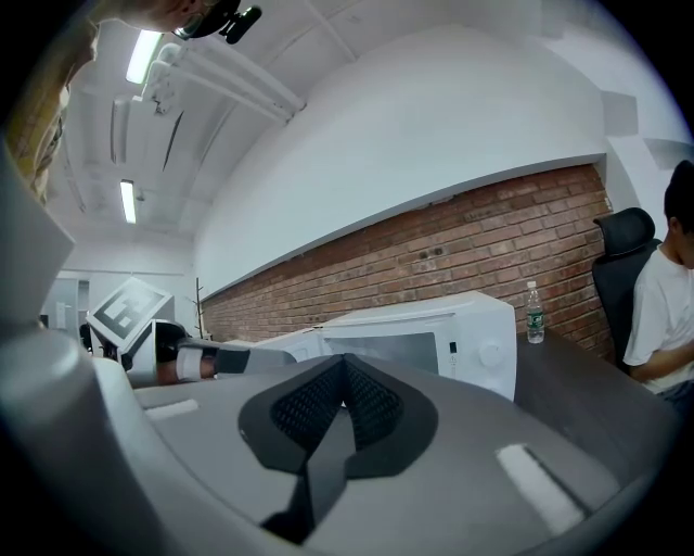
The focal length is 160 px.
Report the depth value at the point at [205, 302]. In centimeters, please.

275.1

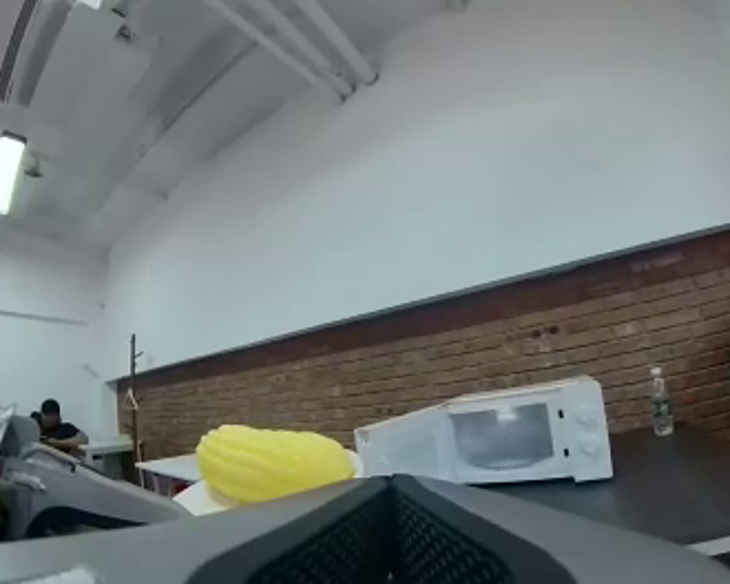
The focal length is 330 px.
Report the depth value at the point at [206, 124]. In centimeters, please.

239.2

